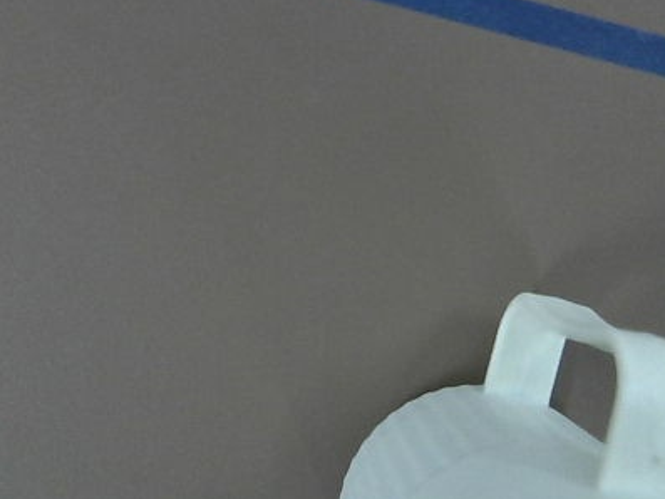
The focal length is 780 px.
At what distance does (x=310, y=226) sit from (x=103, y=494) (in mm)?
103

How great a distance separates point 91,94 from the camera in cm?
21.3

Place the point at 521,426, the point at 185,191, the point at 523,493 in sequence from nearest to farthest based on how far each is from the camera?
the point at 523,493 < the point at 521,426 < the point at 185,191

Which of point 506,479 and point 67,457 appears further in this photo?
point 67,457

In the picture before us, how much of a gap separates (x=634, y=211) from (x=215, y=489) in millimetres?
144

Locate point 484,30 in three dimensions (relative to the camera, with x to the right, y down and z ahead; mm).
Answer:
(40, -58, 206)

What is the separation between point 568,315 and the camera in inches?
8.45

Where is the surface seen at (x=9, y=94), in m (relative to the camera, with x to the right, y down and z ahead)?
(-0.088, -0.042, 0.214)

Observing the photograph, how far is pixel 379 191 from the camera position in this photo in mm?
214

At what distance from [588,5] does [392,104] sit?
57mm

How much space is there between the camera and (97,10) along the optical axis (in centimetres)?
20.9

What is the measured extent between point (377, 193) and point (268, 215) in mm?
31

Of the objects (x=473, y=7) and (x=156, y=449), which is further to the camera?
(x=156, y=449)

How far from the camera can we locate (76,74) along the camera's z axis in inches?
8.35

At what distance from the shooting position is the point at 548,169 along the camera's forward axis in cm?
21.1

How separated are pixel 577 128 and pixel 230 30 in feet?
0.316

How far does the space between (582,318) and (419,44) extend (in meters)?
0.087

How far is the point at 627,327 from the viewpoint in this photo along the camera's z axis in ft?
0.715

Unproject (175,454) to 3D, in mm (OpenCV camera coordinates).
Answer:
(-47, 61, 231)

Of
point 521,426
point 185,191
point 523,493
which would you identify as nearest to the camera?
point 523,493

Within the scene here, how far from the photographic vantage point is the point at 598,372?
0.220m

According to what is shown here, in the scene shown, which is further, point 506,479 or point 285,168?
point 285,168

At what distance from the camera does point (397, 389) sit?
0.224 metres
